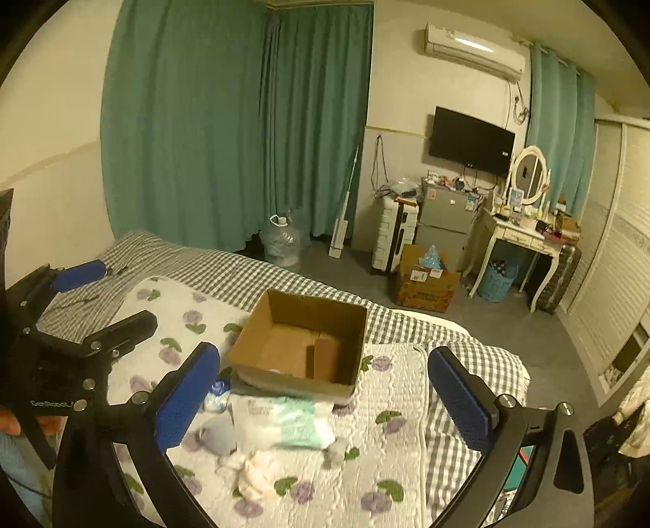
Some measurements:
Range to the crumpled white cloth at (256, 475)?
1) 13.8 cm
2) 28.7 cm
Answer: 2) 28.7 cm
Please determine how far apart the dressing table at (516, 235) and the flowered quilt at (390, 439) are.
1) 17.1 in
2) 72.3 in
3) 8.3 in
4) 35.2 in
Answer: 2) 72.3 in
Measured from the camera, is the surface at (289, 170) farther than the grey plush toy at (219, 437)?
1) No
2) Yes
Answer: 2) Yes
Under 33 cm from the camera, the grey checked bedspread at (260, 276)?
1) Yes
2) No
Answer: 2) No
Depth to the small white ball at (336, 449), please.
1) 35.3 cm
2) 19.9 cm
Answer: 1) 35.3 cm
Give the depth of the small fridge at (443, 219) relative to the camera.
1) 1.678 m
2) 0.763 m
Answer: 1) 1.678 m
